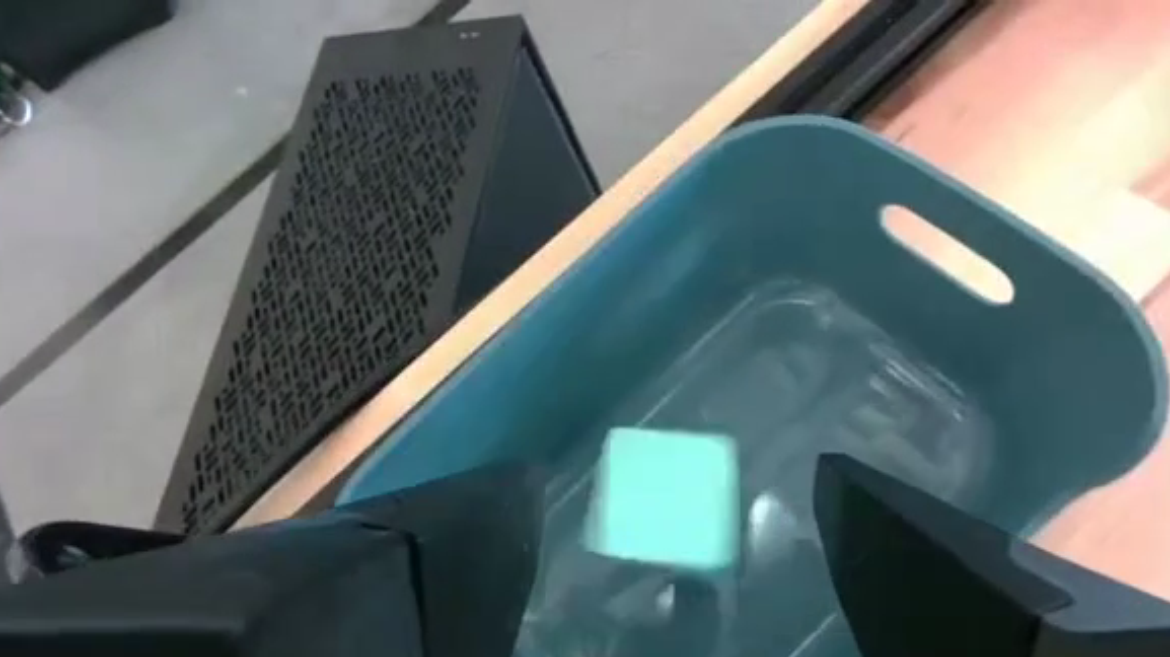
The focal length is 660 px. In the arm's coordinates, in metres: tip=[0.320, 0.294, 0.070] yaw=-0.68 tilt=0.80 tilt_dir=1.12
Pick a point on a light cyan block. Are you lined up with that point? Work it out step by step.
Light cyan block: at (666, 497)
Going straight down, the gripper lands at: (705, 529)
Gap right in the image: about -0.008 m
Gap up in the image: about 0.008 m
Image right, in the arm's axes = (cos(yaw), sin(yaw)) = (cos(-0.68), sin(-0.68)) = (0.778, -0.629)
Image up, in the arm's axes = (-sin(yaw), cos(yaw)) = (0.629, 0.778)
Move = gap right * image right + gap up * image up = -0.008 * (0.778, -0.629) + 0.008 * (0.629, 0.778) = (-0.001, 0.011) m
Target = tip + move = (0.320, 0.294) + (-0.001, 0.011) = (0.319, 0.305) m
Length of the move = sqrt((-0.001)^2 + 0.011^2) = 0.011 m
Lined up (within 0.02 m)? 0.011 < 0.02, so yes
